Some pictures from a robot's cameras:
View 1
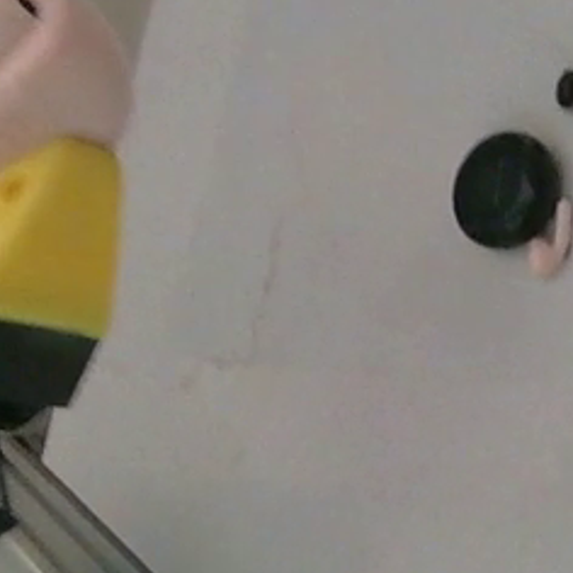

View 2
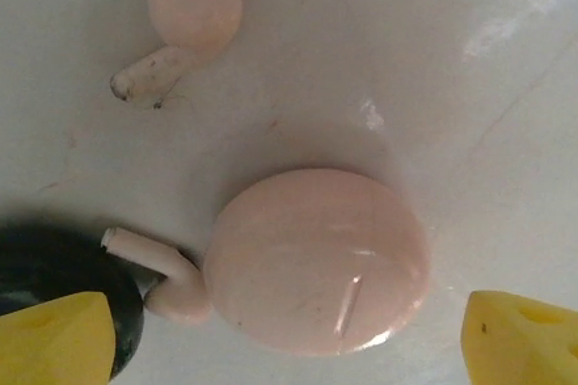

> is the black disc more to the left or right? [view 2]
Left.
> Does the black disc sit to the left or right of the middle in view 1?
Right.
